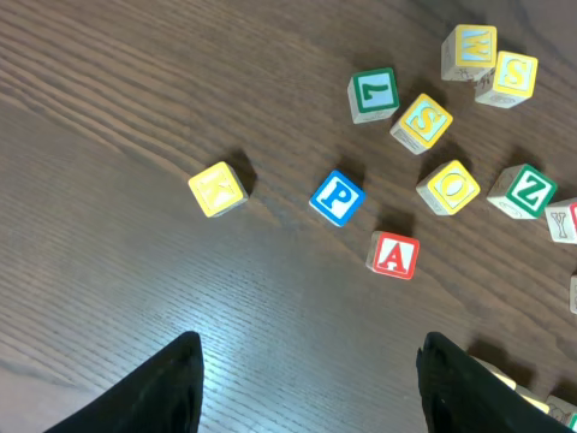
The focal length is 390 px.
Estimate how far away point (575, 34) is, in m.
0.312
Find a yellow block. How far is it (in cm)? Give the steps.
Location: (453, 187)
Endpoints: (439, 170), (467, 202)
Size in pixels = √((467 - 439)² + (202 - 170)²) = 43 px
Real size ≈ 3.0 cm
Depth = focal length × real size / size in pixels = 390 × 3.0 / 43 = 27.2 cm
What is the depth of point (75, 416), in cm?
6.0
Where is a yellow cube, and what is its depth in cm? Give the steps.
Location: (423, 122)
Endpoints: (406, 112), (438, 139)
Size in pixels = √((438 - 406)² + (139 - 112)²) = 42 px
Real size ≈ 3.0 cm
Depth = focal length × real size / size in pixels = 390 × 3.0 / 42 = 27.9 cm
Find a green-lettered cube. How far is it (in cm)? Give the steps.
Location: (373, 95)
Endpoints: (368, 71), (377, 119)
Size in pixels = √((377 - 368)² + (119 - 71)²) = 49 px
Real size ≈ 3.5 cm
Depth = focal length × real size / size in pixels = 390 × 3.5 / 49 = 27.9 cm
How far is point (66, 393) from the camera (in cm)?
30.4
